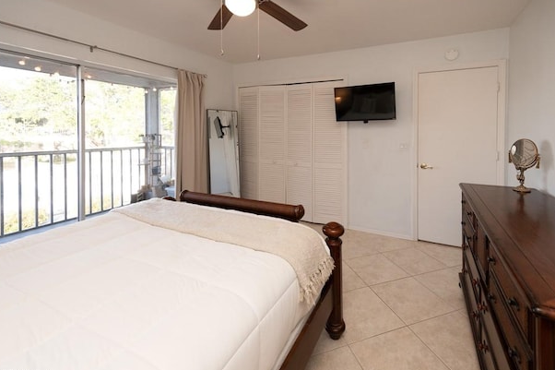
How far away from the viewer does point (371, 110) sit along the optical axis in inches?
149

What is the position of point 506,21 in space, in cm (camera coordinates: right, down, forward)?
(225, -160, 298)

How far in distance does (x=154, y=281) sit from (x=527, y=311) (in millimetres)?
1242

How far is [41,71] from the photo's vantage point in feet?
9.36

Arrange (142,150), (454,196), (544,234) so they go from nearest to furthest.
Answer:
(544,234), (454,196), (142,150)

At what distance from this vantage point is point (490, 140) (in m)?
3.28

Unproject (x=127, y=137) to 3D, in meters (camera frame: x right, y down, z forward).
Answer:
(-1.90, -0.61, 3.91)

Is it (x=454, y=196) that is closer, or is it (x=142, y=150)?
(x=454, y=196)

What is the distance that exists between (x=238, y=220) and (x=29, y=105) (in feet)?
8.07

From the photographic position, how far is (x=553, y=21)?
205 cm

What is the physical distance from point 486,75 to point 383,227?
2.06 meters

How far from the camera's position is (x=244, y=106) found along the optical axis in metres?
4.79

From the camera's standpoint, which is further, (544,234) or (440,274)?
(440,274)

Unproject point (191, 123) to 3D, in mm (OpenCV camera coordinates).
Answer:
(-1108, -794, 3950)

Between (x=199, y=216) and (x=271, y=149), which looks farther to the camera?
(x=271, y=149)

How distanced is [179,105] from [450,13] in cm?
304

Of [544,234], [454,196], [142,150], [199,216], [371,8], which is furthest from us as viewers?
[142,150]

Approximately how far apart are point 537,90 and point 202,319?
2.87 meters

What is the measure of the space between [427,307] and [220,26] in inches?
107

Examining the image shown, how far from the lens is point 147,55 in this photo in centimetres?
345

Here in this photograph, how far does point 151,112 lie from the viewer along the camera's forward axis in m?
4.02

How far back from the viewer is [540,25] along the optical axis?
229 cm

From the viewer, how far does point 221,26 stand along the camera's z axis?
2.41 metres
